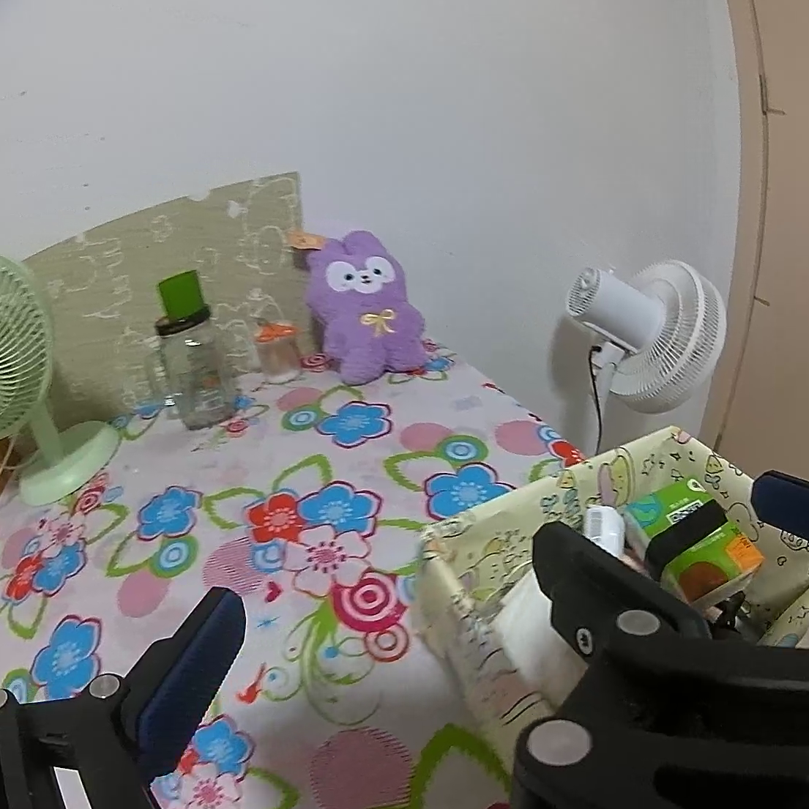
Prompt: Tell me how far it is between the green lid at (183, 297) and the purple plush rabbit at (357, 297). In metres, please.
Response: 0.220 m

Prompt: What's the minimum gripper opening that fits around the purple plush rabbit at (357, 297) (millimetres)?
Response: 118 mm

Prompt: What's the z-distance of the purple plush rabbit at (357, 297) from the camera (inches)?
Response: 21.5 in

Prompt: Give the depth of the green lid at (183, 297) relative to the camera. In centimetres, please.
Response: 43.6 cm

